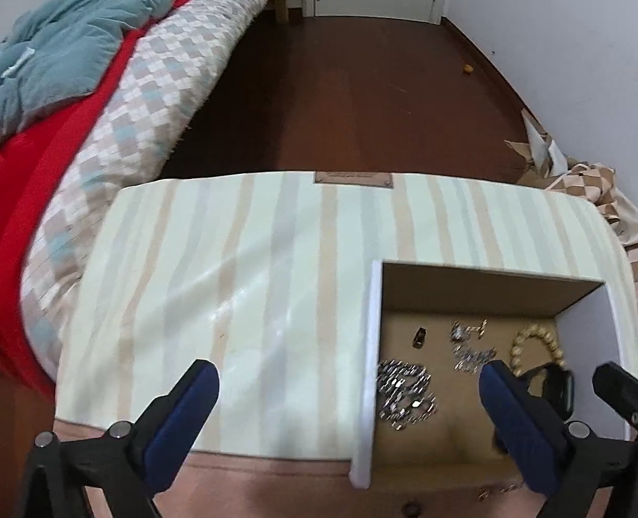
Q: Find the distance between point (385, 167) and point (354, 74). Measure in centimeters.
A: 60.4 cm.
Q: I need to know which of point (385, 167) and point (354, 74) is farther from the camera.
A: Point (354, 74).
Q: what is distance between point (254, 343) and point (289, 363)
Measure in centimeters.
A: 2.9 cm.
Q: How far off is point (410, 304) from whoever took this picture? Measure in centimeters.
A: 21.2 cm.
Q: For point (341, 337) and point (139, 164), whose distance to the camera is larger?
A: Point (139, 164).
Q: At what distance from the camera does point (254, 343) appear? Measure in centimeters.
A: 21.7 cm.
Q: Looking at this photo, what's the depth of point (289, 363)? Measure in centimeters.
A: 21.0 cm.
